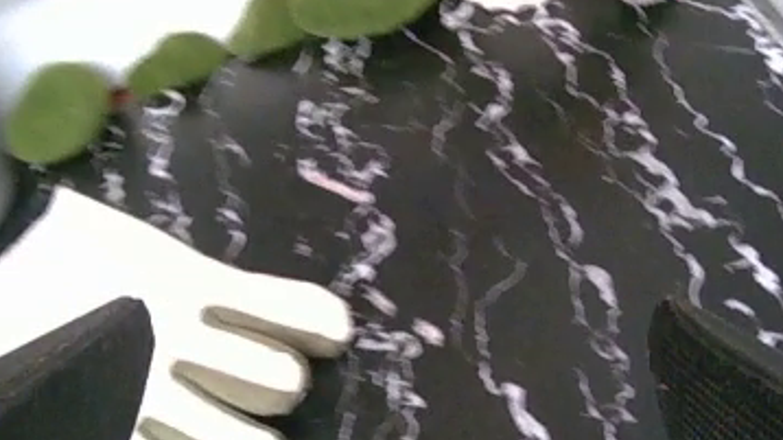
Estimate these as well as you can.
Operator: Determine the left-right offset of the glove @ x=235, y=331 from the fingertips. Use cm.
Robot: About 9.1 cm left, I think.
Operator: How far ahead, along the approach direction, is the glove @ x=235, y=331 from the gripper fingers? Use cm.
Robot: Estimated 15.6 cm.
